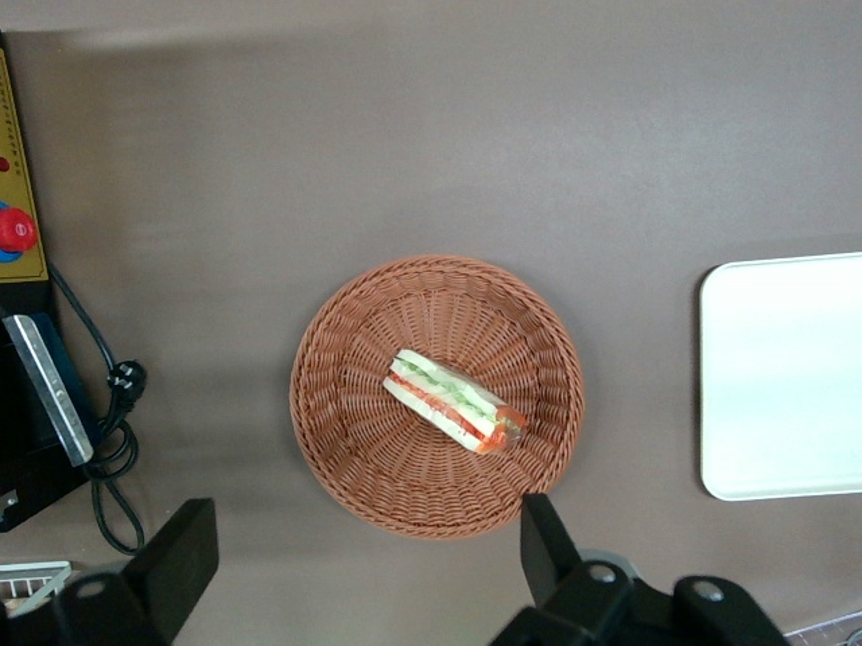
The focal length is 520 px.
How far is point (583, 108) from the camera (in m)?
0.531
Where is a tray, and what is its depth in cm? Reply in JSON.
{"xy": [781, 377], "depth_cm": 56.4}
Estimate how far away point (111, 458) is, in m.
0.579
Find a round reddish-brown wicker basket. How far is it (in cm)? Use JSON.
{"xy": [337, 443], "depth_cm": 56.0}
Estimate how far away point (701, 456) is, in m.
0.580
